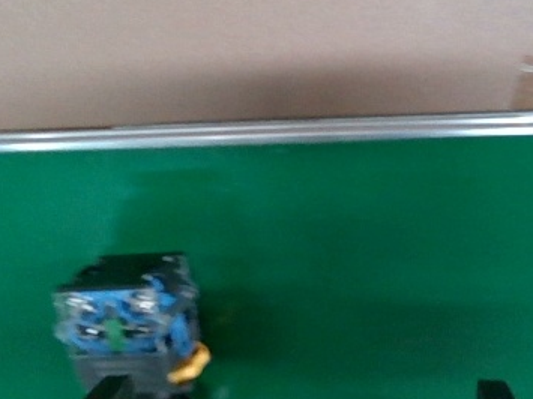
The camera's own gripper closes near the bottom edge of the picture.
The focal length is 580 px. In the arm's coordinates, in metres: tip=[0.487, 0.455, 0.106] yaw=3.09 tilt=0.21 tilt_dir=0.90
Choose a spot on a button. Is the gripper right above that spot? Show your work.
Button: pixel (132, 339)
Spot straight below the gripper: (332, 318)
Offset right in the image: about -0.058 m
Offset up in the image: about 0.006 m, ignoring height (the point only appears below the landing spot because of the viewpoint)
Image right, in the arm's axes = (cos(yaw), sin(yaw)) = (cos(3.09), sin(3.09)) = (-0.999, 0.052)
Image up, in the arm's axes = (-sin(yaw), cos(yaw)) = (-0.052, -0.999)
Move = offset right * image right + offset up * image up = -0.058 * (-0.999, 0.052) + 0.006 * (-0.052, -0.999) = (0.058, -0.009) m
Goal = tip + move = (0.487, 0.455) + (0.058, -0.009) = (0.545, 0.446) m
Length of the move = sqrt(0.058^2 + (-0.009)^2) = 0.059 m
Lined up (within 0.02 m)? 0.059 >= 0.02, so no
